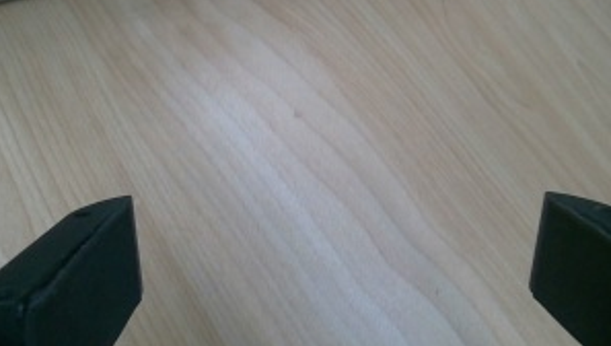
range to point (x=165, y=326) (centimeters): 14.3
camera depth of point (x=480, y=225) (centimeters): 20.0
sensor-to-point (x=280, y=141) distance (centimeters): 18.4
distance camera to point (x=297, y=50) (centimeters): 20.5
